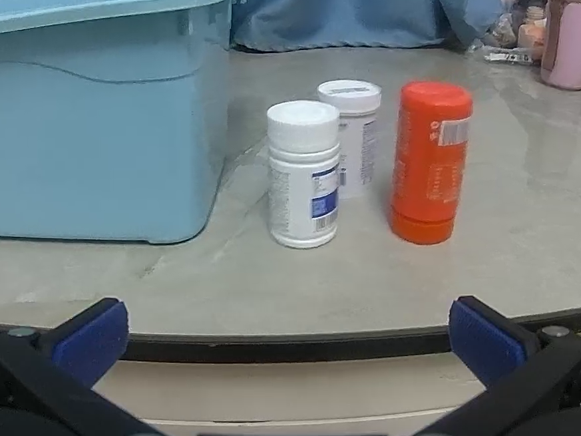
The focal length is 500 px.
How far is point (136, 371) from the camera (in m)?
0.261
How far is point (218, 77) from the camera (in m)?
0.371
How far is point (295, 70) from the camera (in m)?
0.763
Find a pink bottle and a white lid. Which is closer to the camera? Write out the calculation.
Pink bottle: pixel (572, 0), depth ≈ 62.9 cm
White lid: pixel (298, 126), depth ≈ 30.0 cm
Compare the depths: 30.0 < 62.9
Closer to the camera: white lid
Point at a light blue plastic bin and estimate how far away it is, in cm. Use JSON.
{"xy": [58, 111], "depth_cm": 28.3}
